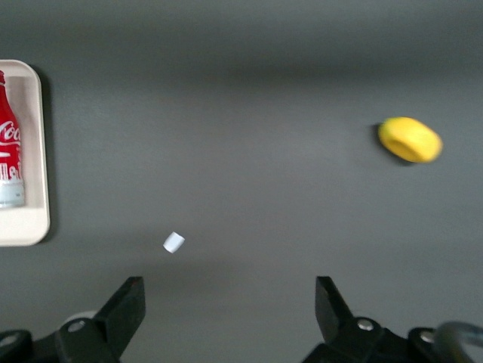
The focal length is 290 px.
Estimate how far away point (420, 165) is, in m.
0.443
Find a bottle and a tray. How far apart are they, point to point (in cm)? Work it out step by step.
Bottle: pixel (10, 155), depth: about 40.4 cm
Tray: pixel (23, 222), depth: about 42.9 cm
Offset in the image plane: about 9.8 cm
Depth offset = 42.9 - 40.4 = 2.5 cm
Distance = sqrt(offset in the image plane^2 + depth offset^2) = sqrt(9.8^2 + 2.5^2) = 10.1 cm
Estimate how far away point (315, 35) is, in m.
0.429
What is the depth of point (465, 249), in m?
0.452
